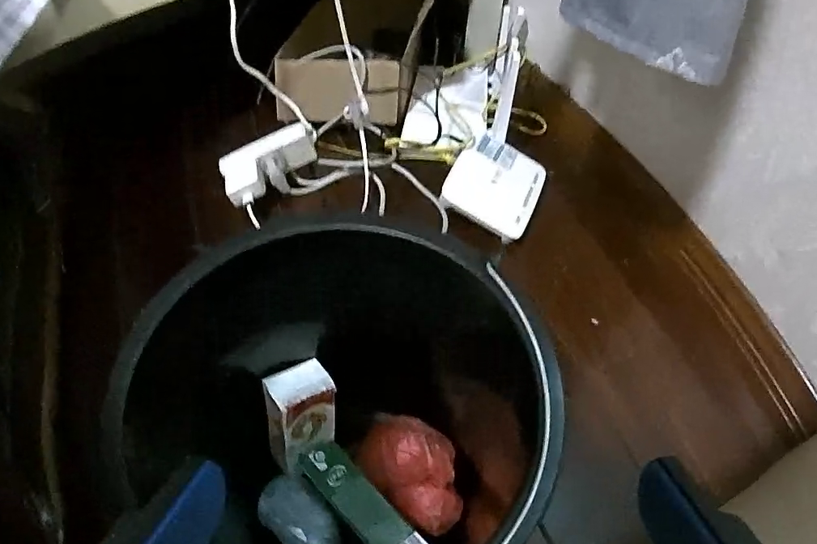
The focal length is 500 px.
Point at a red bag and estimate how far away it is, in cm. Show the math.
Position in the image: (417, 471)
Edges: (371, 423), (462, 514)
Size in pixels = √((462 - 371)² + (514 - 423)²) = 129 px
Real size ≈ 11.2 cm
Distance = focal length · real size / size in pixels = 500 · 11.2 / 129 = 43.4 cm
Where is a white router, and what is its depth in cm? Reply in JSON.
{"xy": [494, 188], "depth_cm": 61.2}
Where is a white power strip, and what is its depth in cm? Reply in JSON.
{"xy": [260, 157], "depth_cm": 60.8}
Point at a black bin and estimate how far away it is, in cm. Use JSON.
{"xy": [538, 406], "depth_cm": 23.7}
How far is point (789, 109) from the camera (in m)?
0.359
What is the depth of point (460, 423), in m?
0.394
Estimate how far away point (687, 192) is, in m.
0.544
